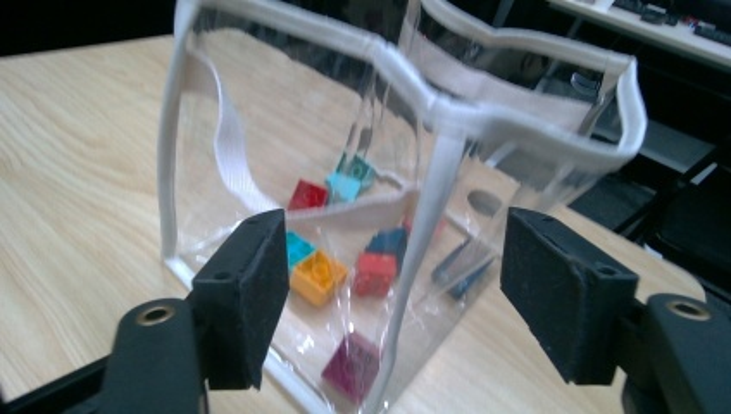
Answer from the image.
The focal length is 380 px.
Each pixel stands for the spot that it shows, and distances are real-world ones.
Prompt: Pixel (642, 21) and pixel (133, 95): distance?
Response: 1491 millimeters or so.

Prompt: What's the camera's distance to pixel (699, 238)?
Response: It's 925 millimeters away.

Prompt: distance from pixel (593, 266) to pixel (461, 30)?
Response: Looks like 230 millimeters.

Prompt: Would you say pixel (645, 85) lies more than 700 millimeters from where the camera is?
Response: Yes.

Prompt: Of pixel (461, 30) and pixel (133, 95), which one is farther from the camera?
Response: Looks like pixel (133, 95).

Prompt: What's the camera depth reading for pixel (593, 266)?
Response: 69 millimeters, roughly.

